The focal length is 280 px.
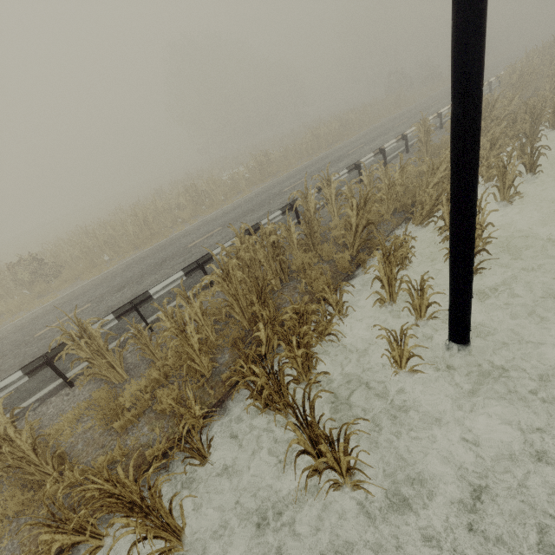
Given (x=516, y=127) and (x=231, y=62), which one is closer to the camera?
(x=516, y=127)

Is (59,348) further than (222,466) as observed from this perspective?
Yes

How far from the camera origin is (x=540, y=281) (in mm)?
5527

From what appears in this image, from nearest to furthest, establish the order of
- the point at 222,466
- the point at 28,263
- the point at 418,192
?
the point at 222,466
the point at 418,192
the point at 28,263

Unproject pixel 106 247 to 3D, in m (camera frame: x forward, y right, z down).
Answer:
(15.62, -9.64, -1.68)

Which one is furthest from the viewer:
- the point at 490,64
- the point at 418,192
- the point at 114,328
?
the point at 490,64

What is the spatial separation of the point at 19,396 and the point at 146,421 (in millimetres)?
4042

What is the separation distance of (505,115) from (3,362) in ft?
66.3

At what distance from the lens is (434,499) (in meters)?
3.26

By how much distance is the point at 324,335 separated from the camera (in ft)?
17.6

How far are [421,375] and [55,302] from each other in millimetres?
13587

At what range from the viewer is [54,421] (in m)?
5.65

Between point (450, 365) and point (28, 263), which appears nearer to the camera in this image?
point (450, 365)

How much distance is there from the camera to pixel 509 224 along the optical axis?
757 cm

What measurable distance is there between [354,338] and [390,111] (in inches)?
1258

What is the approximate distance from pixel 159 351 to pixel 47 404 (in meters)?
2.77

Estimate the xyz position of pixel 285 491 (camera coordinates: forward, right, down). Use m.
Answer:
(3.78, 0.11, 2.91)

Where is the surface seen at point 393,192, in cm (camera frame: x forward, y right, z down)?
(795, 332, -245)

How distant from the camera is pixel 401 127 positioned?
18.9m

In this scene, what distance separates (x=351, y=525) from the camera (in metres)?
3.28

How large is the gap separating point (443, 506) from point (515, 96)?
588 inches
